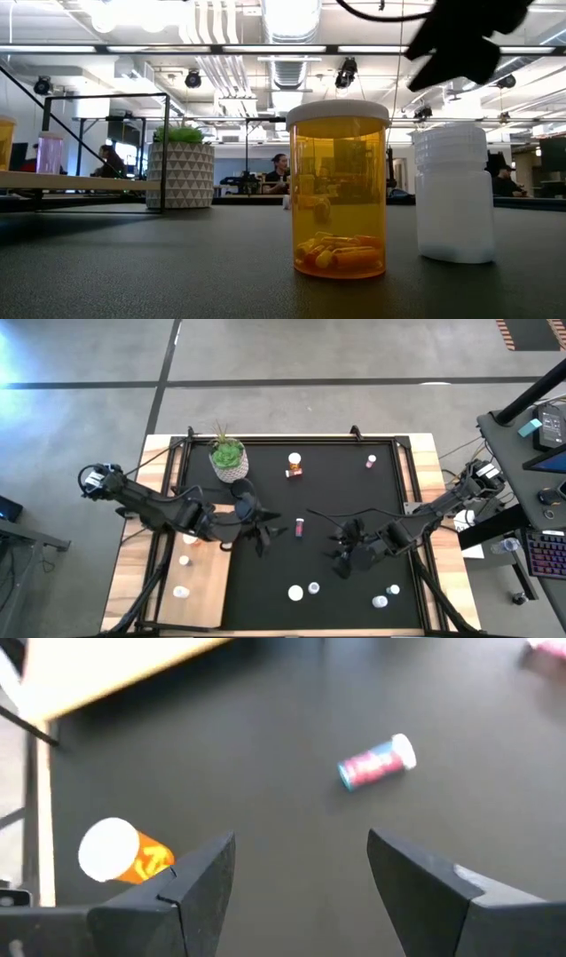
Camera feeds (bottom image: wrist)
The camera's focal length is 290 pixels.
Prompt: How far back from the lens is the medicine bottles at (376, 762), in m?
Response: 0.254 m

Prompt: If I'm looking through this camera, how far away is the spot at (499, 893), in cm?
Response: 6.0 cm

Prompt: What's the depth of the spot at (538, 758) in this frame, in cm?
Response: 24.2 cm

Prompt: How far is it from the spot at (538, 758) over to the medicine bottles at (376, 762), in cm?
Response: 13.6 cm

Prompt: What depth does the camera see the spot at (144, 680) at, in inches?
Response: 16.1 in

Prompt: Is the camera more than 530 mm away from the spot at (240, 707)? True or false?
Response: False

